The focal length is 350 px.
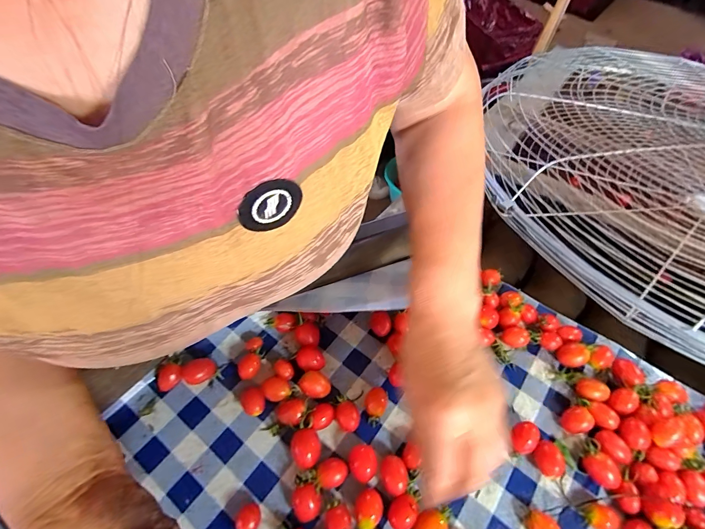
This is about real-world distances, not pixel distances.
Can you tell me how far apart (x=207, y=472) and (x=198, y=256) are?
24.7 centimetres

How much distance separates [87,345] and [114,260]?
0.061 metres

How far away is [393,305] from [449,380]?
133 millimetres

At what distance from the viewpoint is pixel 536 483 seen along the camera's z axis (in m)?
0.339

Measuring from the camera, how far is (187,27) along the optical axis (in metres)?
0.146

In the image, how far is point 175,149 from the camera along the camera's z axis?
17.4 cm

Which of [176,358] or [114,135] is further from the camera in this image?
[176,358]

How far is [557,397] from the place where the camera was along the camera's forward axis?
1.277 ft

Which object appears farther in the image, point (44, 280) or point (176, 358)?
point (176, 358)

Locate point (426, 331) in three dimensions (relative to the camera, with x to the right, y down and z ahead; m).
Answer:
(0.057, 0.052, 0.272)

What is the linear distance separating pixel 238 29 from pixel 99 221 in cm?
11.2

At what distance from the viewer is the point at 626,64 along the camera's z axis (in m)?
0.770

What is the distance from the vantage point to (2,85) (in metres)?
0.138

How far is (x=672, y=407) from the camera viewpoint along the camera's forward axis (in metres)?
0.372

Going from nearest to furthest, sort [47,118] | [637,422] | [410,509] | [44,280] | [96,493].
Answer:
[47,118], [44,280], [96,493], [410,509], [637,422]

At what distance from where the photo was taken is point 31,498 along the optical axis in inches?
8.32

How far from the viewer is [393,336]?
40.5 cm

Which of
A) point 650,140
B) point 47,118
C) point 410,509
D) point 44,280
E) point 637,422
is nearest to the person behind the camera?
point 47,118

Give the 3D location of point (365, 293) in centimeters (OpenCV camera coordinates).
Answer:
(1.5, 3.2, 38.7)

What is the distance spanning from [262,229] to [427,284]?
14.4 cm

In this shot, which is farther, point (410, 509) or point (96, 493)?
point (410, 509)

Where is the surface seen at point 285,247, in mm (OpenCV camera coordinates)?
(-42, -11, 220)

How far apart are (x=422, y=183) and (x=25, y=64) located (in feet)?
0.830
